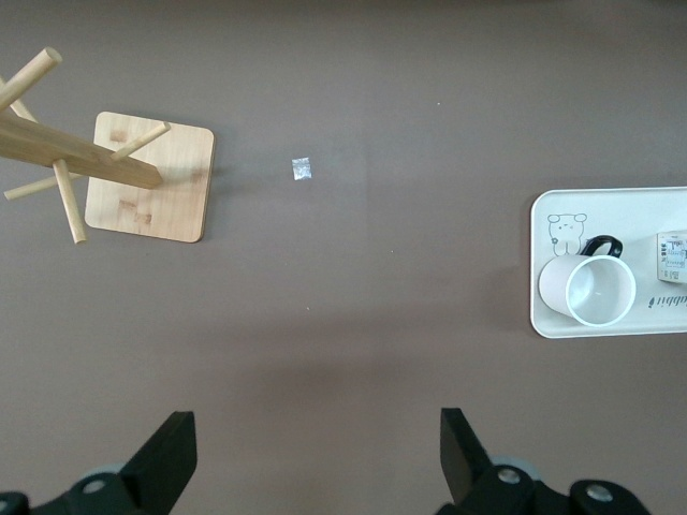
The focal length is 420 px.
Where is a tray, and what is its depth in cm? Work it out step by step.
Position in the image: (628, 214)
Endpoints: (608, 189), (608, 335)
Size in the image = 335 − 189 = 146 px
True size ≈ 22.0 cm
Depth = focal length × true size ÷ size in the image = 420 × 22.0 ÷ 146 = 63.3 cm
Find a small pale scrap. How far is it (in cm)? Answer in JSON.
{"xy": [302, 165], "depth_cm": 59.3}
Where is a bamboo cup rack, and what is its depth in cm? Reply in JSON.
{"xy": [151, 192], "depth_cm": 57.8}
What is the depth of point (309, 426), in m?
0.622
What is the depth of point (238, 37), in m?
0.576
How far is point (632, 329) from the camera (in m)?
0.629
